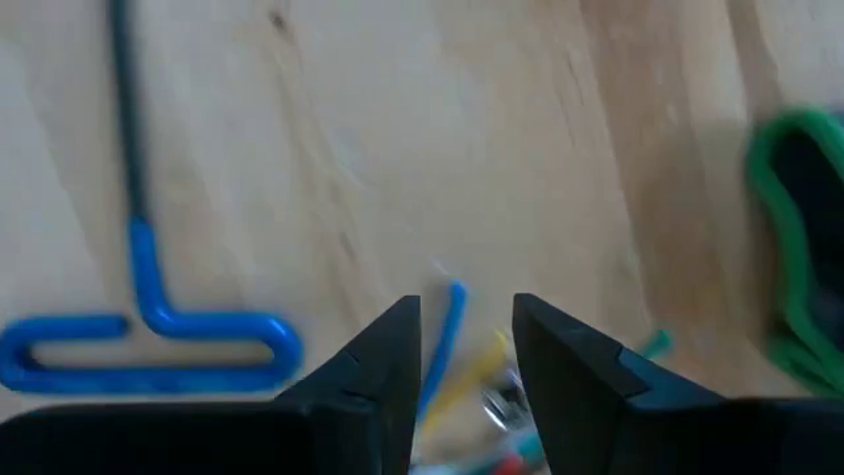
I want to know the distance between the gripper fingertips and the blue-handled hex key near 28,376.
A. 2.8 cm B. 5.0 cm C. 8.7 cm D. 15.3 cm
D. 15.3 cm
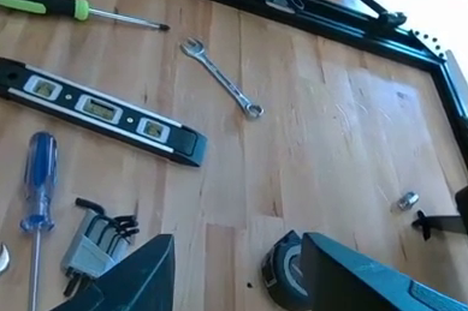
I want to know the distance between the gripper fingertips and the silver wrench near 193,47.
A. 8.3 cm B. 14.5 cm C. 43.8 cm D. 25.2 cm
C. 43.8 cm
